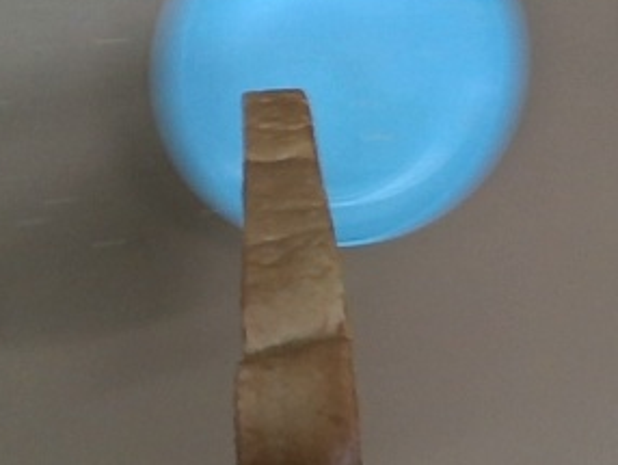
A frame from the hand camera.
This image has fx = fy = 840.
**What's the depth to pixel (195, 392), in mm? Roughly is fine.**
532 millimetres.

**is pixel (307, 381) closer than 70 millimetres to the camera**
No.

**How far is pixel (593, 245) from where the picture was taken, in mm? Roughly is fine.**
556 millimetres.

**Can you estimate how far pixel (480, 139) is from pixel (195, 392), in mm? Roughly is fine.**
235 millimetres.

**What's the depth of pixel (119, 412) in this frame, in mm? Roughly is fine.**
526 millimetres.

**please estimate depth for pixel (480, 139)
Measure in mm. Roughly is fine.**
493 millimetres.

